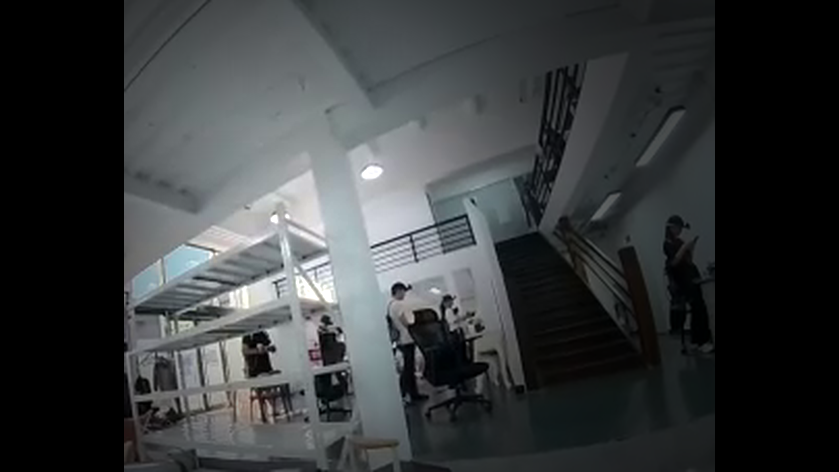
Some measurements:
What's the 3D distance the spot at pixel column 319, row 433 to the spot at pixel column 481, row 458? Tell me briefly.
That's roughly 1.01 metres.

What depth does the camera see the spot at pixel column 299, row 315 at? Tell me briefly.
The camera is 1.46 metres from the spot at pixel column 299, row 315.

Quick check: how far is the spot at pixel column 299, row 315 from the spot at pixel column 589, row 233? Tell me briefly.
Close to 4.74 metres.

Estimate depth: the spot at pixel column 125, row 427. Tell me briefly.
The depth is 1.47 metres.

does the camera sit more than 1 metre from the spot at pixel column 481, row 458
Yes.

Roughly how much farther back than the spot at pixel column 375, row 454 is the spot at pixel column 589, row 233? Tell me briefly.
It's 3.33 metres deeper.

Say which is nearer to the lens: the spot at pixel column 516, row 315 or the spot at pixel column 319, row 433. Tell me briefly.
The spot at pixel column 319, row 433, it seems.

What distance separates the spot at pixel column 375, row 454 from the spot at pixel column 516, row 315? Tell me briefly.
About 2.31 metres, straight-line.

